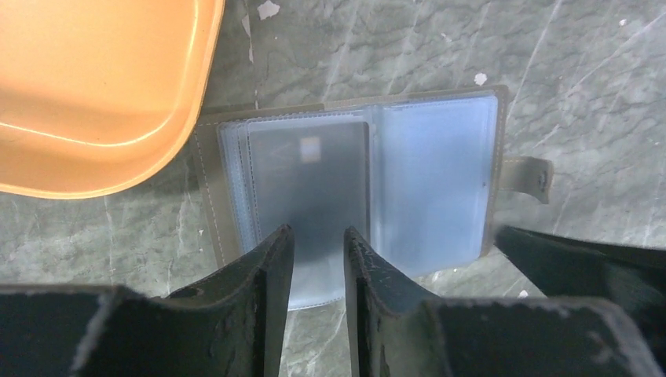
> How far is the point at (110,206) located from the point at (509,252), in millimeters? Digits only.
195
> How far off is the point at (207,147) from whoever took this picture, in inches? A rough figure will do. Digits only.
6
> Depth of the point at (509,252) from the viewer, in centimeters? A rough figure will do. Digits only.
18
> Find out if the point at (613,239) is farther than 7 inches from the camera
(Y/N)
Y
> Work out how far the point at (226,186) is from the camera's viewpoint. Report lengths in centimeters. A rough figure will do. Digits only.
16
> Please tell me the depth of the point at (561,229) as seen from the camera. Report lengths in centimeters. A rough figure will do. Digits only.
23
